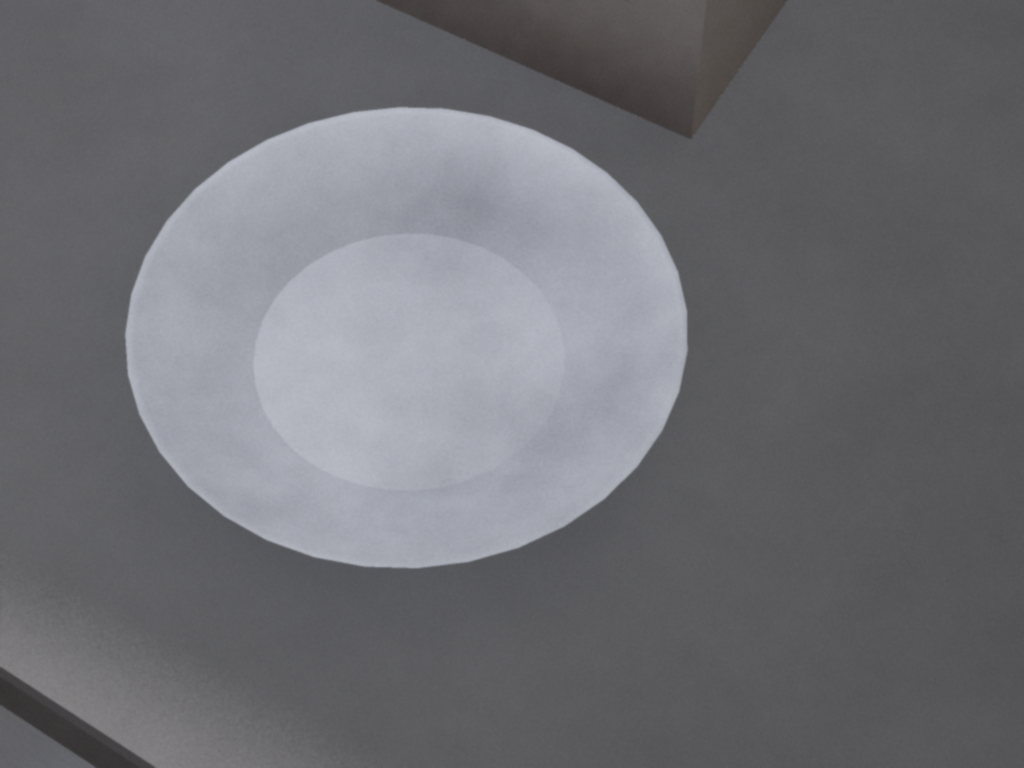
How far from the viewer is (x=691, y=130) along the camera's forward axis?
0.81 m

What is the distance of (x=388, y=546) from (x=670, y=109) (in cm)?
20.0

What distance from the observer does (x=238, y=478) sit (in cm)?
71.3

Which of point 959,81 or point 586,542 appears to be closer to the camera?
point 586,542

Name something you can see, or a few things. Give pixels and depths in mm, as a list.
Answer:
- plate [406,337]: 758 mm

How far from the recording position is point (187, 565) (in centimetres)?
71.5

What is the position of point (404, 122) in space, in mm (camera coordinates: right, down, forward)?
(-36, -88, 784)

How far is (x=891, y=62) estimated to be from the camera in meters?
0.83

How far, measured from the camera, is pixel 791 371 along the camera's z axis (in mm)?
756

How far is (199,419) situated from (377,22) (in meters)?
0.19

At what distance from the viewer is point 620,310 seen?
752 millimetres

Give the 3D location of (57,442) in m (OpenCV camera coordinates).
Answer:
(-0.143, 0.018, 0.739)

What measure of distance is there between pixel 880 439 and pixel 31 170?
30.0 cm

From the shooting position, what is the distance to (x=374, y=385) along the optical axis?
29.42 inches

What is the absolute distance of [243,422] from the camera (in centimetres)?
73.5

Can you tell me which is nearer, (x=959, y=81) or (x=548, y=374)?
(x=548, y=374)

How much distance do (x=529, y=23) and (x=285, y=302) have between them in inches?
5.25

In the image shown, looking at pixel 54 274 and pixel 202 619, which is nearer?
pixel 202 619
